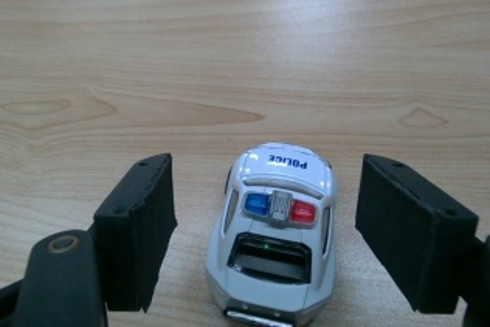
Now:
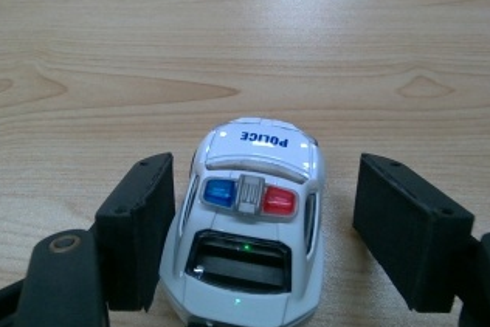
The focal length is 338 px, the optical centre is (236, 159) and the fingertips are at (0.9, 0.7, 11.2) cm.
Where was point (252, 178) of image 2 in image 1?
[282, 194]
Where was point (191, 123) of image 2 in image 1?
[223, 143]
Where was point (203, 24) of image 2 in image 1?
[233, 57]
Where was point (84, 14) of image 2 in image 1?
[130, 45]
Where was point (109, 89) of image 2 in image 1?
[153, 111]
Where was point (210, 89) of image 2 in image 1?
[239, 114]
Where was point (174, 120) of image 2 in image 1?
[209, 139]
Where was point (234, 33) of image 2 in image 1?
[260, 66]
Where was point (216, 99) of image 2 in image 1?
[244, 123]
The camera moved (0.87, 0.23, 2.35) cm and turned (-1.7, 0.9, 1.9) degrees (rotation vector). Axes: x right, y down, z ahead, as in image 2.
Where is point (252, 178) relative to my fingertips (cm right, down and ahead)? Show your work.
Match in image 1: (282, 194)
Lens distortion: small
Without the rotation = (282, 194) rotated by (1.7, -0.9, -1.9) degrees = (277, 182)
Parallax in x = 277 − 252 = 25 px
Pixels from centre = 277 − 236 = 41 px
Depth = (focal length × move right − pixels from centre × move ahead) / parallax = (338 × 0.87 − 41 × 2.35) / 25 = (294.06 − 96.35) / 25 = 197.71 / 25 = 7.9 cm
Right of the camera = (x − centre x) × depth / focal length = (252 − 236) × 7.9 / 338 = 0.4 cm
Down from the camera = (y − centre y) × depth / focal length = (178 − 159) × 7.9 / 338 = 0.4 cm
Offset = (right, down, depth) − fingertips = (0.4, 0.4, 7.9) − (0.9, 0.7, 11.2) = (-0.5, -0.3, -3.3) cm
Would the fingertips close on that exact spot? maybe
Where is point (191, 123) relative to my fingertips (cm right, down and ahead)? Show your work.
Match in image 1: (223, 143)
Lens distortion: small
Without the rotation = (223, 143) rotated by (1.7, -0.9, -1.9) degrees = (217, 133)
Parallax in x = 217 − 191 = 26 px
Pixels from centre = 217 − 236 = -19 px
Depth = (focal length × move right − pixels from centre × move ahead) / parallax = (338 × 0.87 − (-19) × 2.35) / 26 = (294.06 − (-44.65)) / 26 = 338.71 / 26 = 13.0 cm
Right of the camera = (x − centre x) × depth / focal length = (191 − 236) × 13.0 / 338 = -1.7 cm
Down from the camera = (y − centre y) × depth / focal length = (123 − 159) × 13.0 / 338 = -1.4 cm
Offset = (right, down, depth) − fingertips = (-1.7, -1.4, 13.0) − (0.9, 0.7, 11.2) = (-2.6, -2.1, 1.8) cm
Would the fingertips close on that exact spot? no
